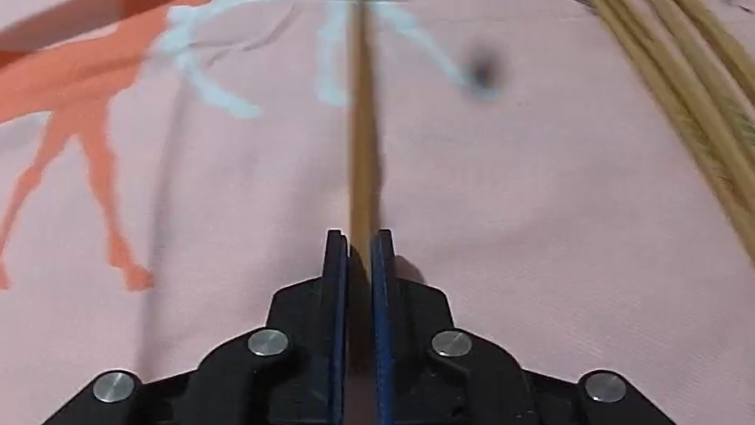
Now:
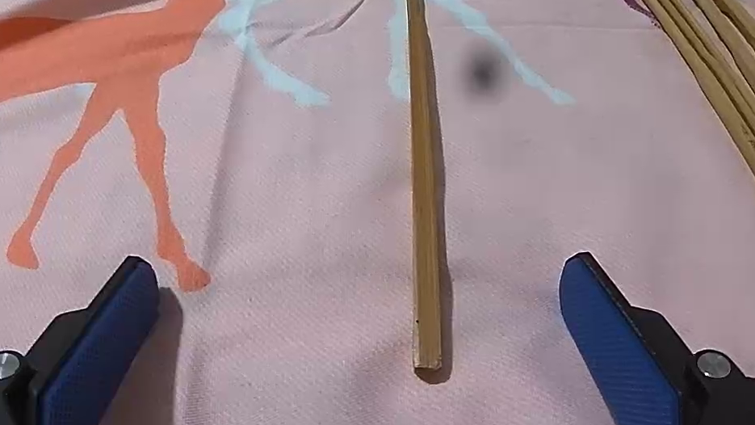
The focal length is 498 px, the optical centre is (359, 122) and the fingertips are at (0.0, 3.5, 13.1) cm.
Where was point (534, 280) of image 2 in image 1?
[463, 270]
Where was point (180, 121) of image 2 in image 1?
[127, 141]
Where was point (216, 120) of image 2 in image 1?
[159, 138]
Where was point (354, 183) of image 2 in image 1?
[289, 188]
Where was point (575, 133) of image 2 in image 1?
[508, 127]
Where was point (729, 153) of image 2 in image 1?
[667, 135]
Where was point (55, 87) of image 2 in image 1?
[15, 117]
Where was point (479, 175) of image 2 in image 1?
[412, 174]
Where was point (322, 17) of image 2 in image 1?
[257, 31]
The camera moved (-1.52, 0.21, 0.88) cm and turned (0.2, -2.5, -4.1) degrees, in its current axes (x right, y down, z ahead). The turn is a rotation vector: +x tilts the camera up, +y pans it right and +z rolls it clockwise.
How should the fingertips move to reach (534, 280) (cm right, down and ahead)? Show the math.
Same point in image 1: (463, 270)
Lens distortion: too large to triangulate
Depth by eye ≈ 11.3 cm
Right of the camera ≈ 4.3 cm
Down from the camera ≈ 3.9 cm
Offset = (right, down, depth) - fingertips = (4.3, 3.9, 11.3) - (0.0, 3.5, 13.1) = (4.3, 0.4, -1.8) cm
If I closed now, would that point be between the fingertips? maybe
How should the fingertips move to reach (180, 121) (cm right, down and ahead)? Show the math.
Same point in image 1: (127, 141)
Lens distortion: too large to triangulate
Depth by eye ≈ 15.4 cm
Right of the camera ≈ -5.8 cm
Down from the camera ≈ 0.0 cm
Offset = (right, down, depth) - fingertips = (-5.8, 0.0, 15.4) - (0.0, 3.5, 13.1) = (-5.8, -3.5, 2.3) cm
If I closed now, would that point be between the fingertips? no
